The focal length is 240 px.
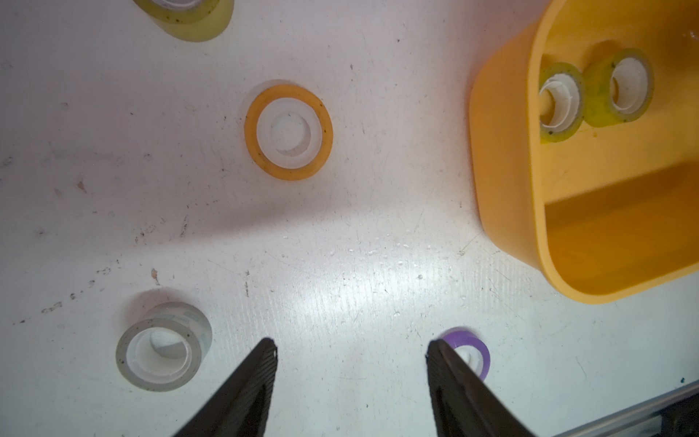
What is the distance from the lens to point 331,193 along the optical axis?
0.169m

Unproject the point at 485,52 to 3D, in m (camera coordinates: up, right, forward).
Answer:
(0.109, 0.097, 0.174)

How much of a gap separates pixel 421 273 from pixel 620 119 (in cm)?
17.9

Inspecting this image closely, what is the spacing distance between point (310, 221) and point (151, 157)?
0.102 m

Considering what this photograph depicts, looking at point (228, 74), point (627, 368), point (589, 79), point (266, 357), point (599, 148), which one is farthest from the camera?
point (627, 368)

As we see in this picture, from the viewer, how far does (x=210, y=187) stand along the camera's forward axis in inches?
6.10

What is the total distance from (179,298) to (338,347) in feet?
0.379

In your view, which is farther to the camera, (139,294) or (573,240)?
(573,240)

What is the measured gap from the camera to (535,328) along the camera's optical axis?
219 millimetres

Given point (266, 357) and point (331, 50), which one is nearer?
point (266, 357)

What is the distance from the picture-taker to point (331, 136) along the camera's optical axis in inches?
6.12

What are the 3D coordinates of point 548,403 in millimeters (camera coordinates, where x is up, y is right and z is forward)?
(-170, 192, 235)

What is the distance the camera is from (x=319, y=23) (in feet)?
0.499

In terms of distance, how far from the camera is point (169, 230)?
154 millimetres

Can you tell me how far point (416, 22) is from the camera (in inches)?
6.39

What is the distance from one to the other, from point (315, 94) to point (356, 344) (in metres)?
0.172

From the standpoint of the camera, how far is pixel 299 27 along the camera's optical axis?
0.150m
